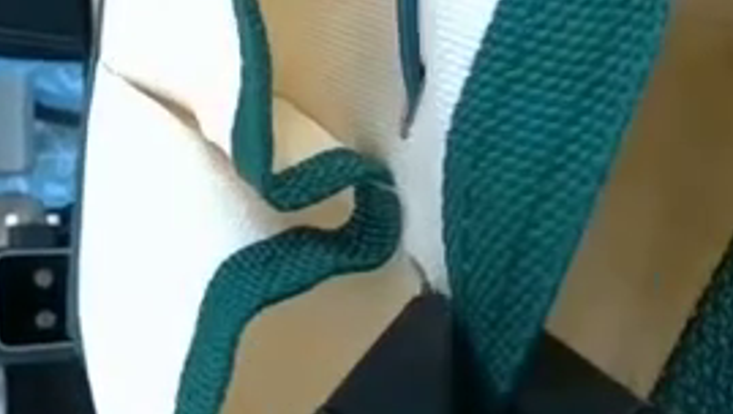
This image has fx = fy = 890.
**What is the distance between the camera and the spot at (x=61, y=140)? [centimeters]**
It's about 81.0cm away.

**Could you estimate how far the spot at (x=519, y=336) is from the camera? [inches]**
Approximately 3.5in.

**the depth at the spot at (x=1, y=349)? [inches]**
14.5in or so.

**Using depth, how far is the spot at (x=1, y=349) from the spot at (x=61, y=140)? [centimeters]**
Roughly 47.6cm in a straight line.

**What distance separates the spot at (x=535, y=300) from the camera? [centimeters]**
I'd estimate 9.0cm.

